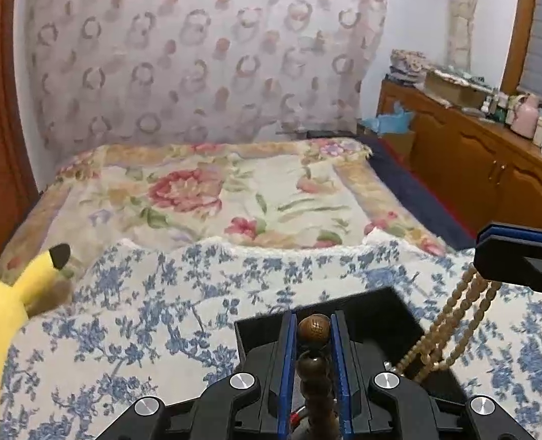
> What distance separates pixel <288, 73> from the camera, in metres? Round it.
1.9 meters
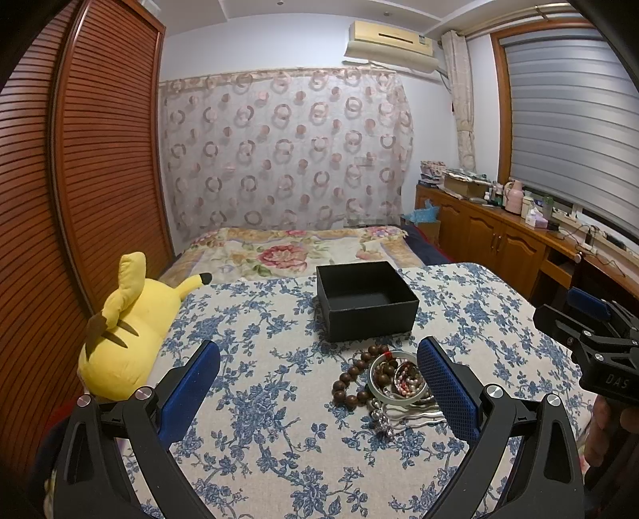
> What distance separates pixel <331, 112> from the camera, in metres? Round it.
1.8 meters
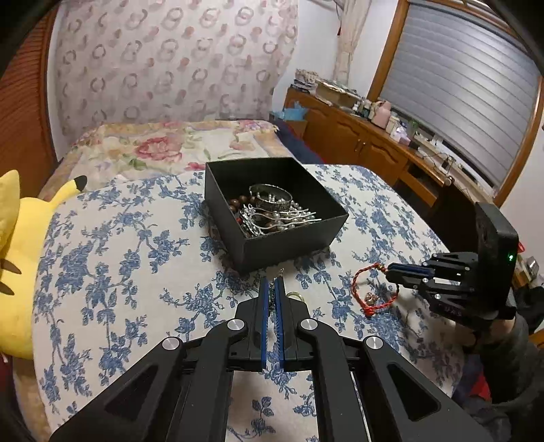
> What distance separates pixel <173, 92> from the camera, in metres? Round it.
1.4 meters
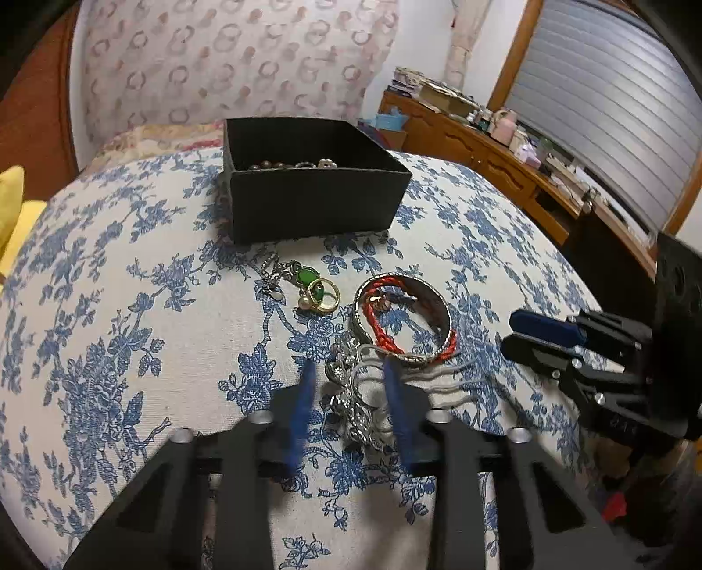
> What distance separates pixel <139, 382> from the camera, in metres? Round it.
0.1 meters
